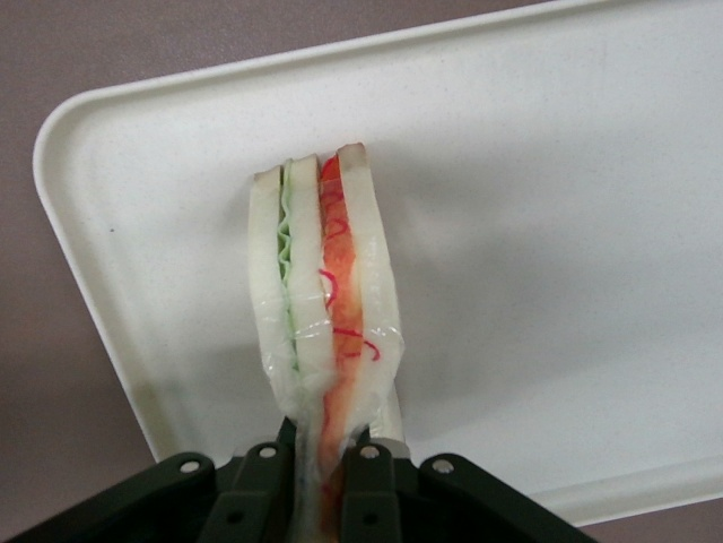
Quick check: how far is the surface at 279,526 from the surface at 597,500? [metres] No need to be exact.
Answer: Approx. 0.23 m
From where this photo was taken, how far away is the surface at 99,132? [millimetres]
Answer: Approx. 173 mm
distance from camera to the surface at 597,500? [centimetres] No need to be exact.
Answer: Approx. 26 cm
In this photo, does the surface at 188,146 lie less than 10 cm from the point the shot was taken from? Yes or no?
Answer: No
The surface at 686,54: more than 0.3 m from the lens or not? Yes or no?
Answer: No
